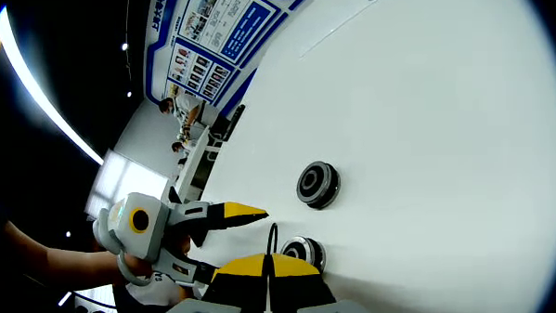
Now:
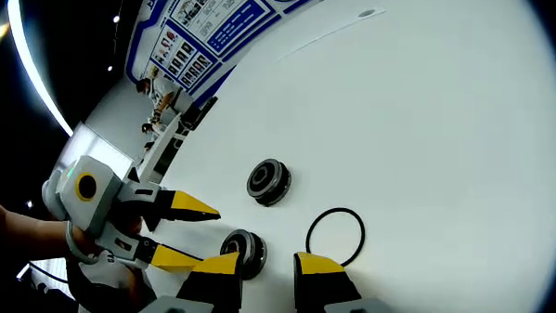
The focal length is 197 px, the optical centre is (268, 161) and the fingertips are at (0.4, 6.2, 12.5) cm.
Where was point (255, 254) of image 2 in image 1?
[315, 259]
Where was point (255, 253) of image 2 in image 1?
[315, 257]
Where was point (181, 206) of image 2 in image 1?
[233, 214]
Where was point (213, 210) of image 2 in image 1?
[261, 210]
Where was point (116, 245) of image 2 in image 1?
[174, 270]
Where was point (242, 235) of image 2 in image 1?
[300, 242]
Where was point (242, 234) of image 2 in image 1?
[299, 241]
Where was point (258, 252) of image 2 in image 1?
[317, 256]
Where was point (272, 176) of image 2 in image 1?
[322, 179]
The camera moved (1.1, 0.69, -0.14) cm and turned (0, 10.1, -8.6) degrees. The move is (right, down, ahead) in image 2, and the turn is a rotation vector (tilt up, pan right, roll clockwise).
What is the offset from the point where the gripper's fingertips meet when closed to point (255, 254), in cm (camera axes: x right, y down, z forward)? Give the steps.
Match in image 1: (315, 259)
Lens distortion: too large to triangulate
Depth ≈ 13.9 cm
Right of the camera ≈ -1.0 cm
Down from the camera ≈ 7.2 cm
Offset = (right, down, depth) - fingertips = (-1.0, 7.2, 13.9) - (0.4, 6.2, 12.5) = (-1.4, 1.0, 1.4) cm
Would closing now pinch that exact spot? maybe
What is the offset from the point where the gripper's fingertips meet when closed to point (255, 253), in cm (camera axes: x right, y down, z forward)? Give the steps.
Match in image 1: (315, 257)
Lens distortion: too large to triangulate
Depth ≈ 14.0 cm
Right of the camera ≈ -1.0 cm
Down from the camera ≈ 7.1 cm
Offset = (right, down, depth) - fingertips = (-1.0, 7.1, 14.0) - (0.4, 6.2, 12.5) = (-1.4, 0.9, 1.5) cm
Would closing now pinch that exact spot? maybe
